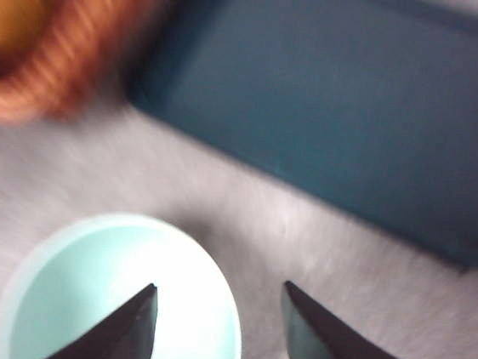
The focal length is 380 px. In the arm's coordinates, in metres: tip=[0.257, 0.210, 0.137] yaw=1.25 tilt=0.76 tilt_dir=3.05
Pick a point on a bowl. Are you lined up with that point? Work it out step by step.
Bowl: at (90, 267)
Spot straight below the gripper: (257, 320)
Error right in the image ≈ -0.095 m
Error up in the image ≈ 0.028 m
Image right, in the arm's axes = (cos(yaw), sin(yaw)) = (cos(1.25), sin(1.25)) = (0.315, 0.949)
Image up, in the arm's axes = (-sin(yaw), cos(yaw)) = (-0.949, 0.315)
Move = error right · image right + error up · image up = -0.095 · (0.315, 0.949) + 0.028 · (-0.949, 0.315) = (-0.056, -0.081) m
Goal = tip + move = (0.257, 0.210) + (-0.056, -0.081) = (0.201, 0.129) m
Distance to move = √((-0.056)² + (-0.081)²) = 0.098 m
Lined up (within 0.02 m)? 0.098 ≥ 0.02, so no
